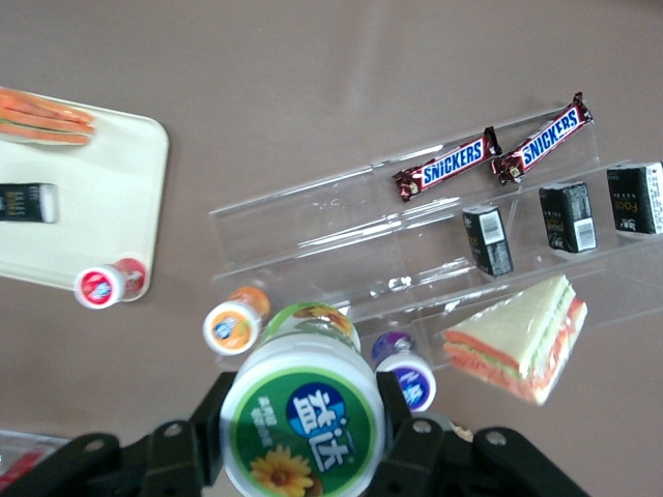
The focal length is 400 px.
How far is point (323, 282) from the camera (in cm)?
57.9
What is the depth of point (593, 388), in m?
0.589
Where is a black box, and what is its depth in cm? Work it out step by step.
Pixel: (484, 227)
Opposite edges: (471, 245), (505, 236)
Apparent size = √((505 − 471)² + (245 − 236)²) = 35 px
Real size ≈ 3.8 cm
Distance = focal length × real size ÷ apparent size = 400 × 3.8 ÷ 35 = 43.4 cm
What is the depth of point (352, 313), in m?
0.581
